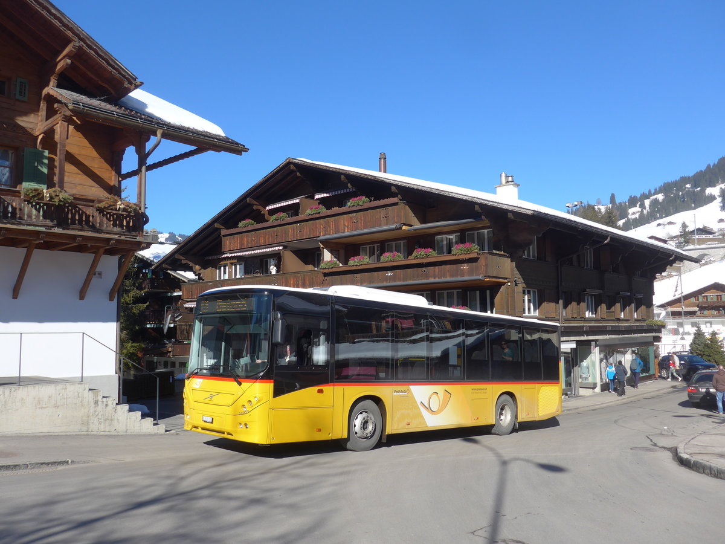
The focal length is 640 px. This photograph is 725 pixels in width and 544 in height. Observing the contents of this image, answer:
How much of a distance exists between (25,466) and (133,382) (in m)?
24.2

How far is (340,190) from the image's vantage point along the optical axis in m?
34.2

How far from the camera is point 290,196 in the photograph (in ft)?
124

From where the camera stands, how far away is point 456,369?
15.4 metres

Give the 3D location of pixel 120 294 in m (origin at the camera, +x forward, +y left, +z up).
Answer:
(18.94, 7.19, -0.67)

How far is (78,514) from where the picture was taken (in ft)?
24.3

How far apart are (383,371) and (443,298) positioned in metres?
17.1

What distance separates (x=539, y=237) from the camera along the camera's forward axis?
30.1 metres

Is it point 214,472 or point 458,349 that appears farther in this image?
point 458,349

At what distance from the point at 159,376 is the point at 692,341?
151 feet

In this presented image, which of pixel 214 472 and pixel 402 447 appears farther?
pixel 402 447

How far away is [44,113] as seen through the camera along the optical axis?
56.7 ft

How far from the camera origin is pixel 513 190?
1494 inches

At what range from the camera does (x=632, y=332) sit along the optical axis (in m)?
37.9

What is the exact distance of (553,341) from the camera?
64.6 ft

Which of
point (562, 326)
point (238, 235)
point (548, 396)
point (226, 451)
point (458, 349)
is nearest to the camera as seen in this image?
point (226, 451)

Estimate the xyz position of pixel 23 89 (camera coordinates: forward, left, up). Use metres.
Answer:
(17.19, 9.15, 4.93)

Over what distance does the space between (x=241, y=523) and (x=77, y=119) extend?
47.6ft

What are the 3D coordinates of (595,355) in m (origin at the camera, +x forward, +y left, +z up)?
(32.66, -11.94, -4.29)

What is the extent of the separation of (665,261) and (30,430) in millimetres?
37896

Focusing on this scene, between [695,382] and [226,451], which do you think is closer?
[226,451]

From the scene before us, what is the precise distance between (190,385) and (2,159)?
9094 mm

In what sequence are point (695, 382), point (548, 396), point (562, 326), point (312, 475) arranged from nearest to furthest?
point (312, 475)
point (548, 396)
point (695, 382)
point (562, 326)
